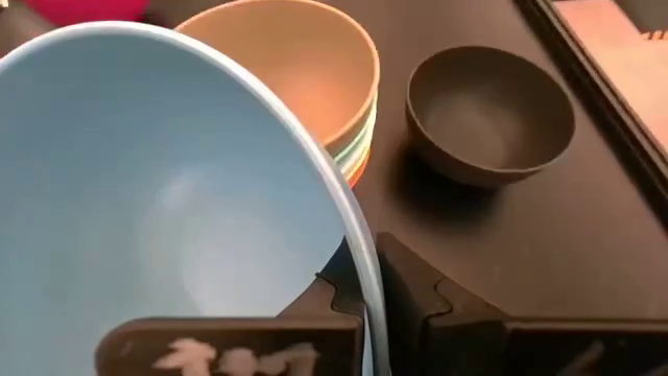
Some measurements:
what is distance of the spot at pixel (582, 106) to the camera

around 39.9 cm

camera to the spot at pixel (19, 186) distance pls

around 12.7 cm

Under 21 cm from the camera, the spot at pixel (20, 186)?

yes

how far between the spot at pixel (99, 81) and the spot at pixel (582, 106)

around 47.6 cm

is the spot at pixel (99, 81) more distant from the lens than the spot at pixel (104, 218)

no

